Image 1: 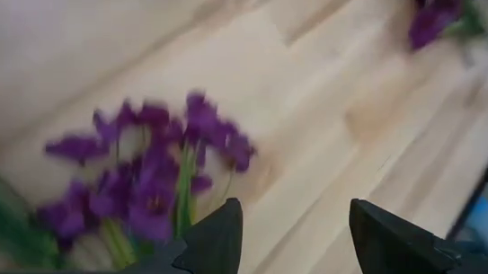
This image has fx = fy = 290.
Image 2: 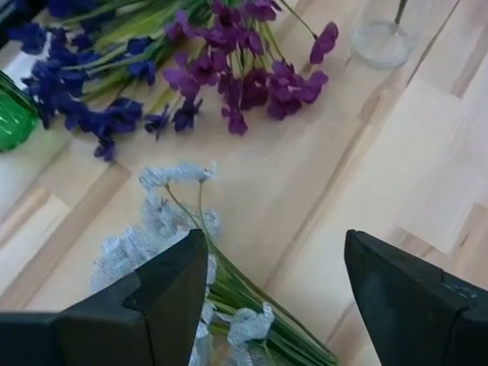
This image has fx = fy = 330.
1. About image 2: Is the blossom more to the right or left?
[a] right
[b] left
a
